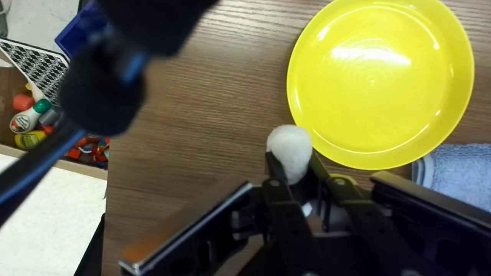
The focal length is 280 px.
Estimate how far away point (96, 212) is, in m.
1.075
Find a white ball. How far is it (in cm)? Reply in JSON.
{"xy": [290, 149], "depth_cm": 15.5}
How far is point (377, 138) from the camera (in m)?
0.317
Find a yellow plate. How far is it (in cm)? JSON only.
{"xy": [372, 88], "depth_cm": 30.7}
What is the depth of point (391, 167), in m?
0.309
